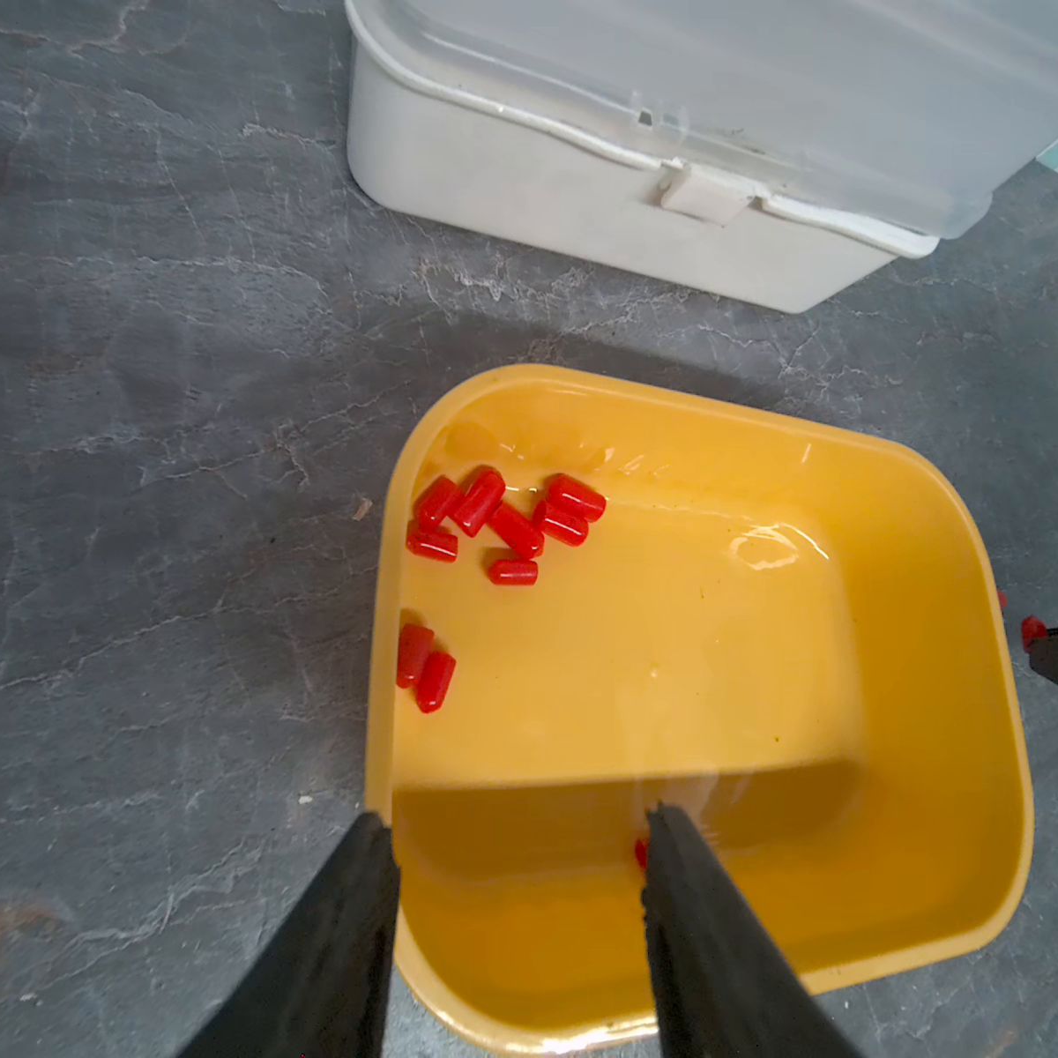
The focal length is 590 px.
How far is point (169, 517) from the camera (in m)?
0.187
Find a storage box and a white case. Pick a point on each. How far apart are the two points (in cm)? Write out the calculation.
Storage box: pixel (663, 659), depth ≈ 24.2 cm
White case: pixel (572, 202), depth ≈ 23.2 cm
Gap across the image ≈ 17.4 cm
Depth gap = 24.2 - 23.2 = 1.0 cm
Straight-line distance = √(gap across the image² + depth gap²) = √(17.4² + 1.0²) = 17.4 cm
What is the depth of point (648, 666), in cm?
23.8
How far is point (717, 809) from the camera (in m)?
0.235
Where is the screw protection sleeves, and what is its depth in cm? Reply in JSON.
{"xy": [516, 531], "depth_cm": 22.1}
